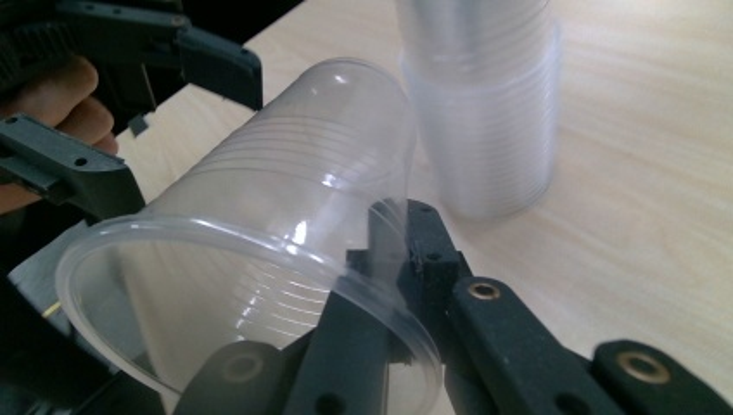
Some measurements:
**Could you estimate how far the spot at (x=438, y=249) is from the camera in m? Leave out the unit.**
0.088

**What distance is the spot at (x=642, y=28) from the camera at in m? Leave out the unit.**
0.272

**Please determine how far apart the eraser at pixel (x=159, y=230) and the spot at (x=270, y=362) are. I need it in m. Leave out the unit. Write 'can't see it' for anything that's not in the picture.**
can't see it

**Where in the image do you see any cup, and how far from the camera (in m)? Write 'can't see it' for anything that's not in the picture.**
(x=251, y=251), 0.073 m

